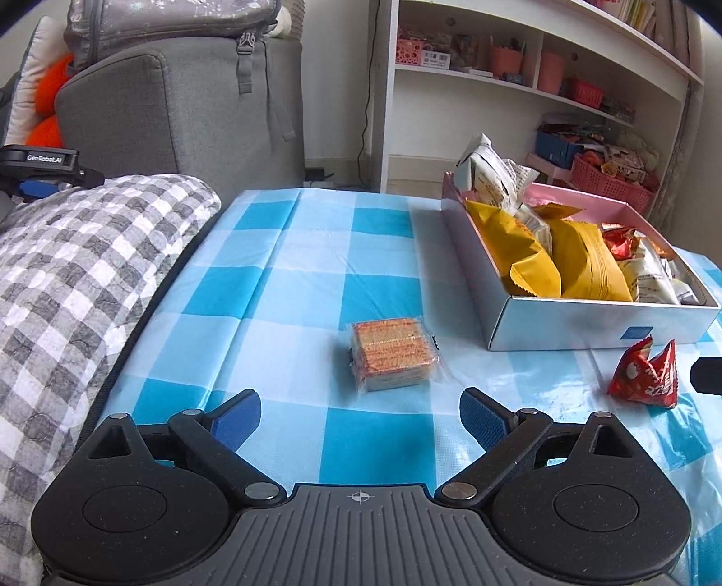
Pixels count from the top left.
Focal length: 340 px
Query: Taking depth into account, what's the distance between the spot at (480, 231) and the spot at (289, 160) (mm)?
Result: They're about 709 mm apart.
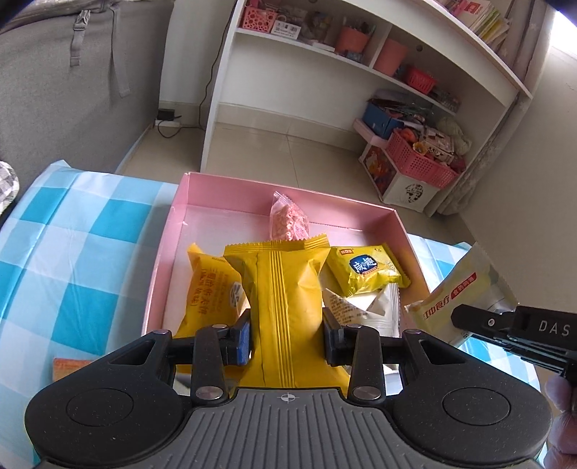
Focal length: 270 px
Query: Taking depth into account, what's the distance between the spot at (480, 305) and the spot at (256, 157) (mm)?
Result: They're about 931 mm apart.
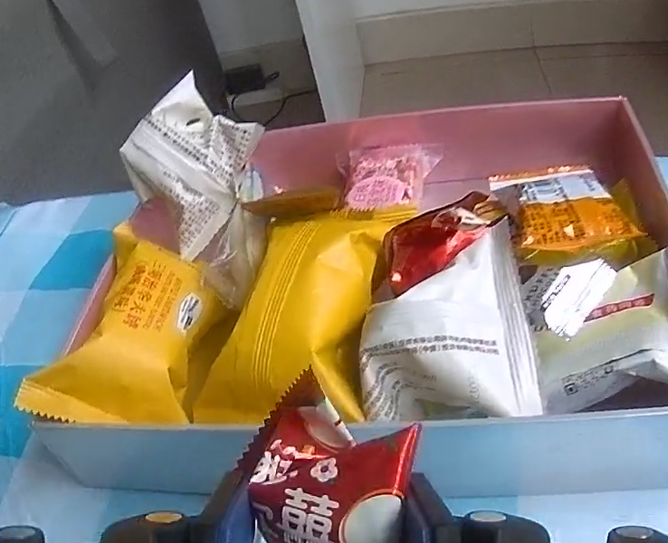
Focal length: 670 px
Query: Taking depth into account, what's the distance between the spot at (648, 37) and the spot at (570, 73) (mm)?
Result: They're about 225 mm apart.
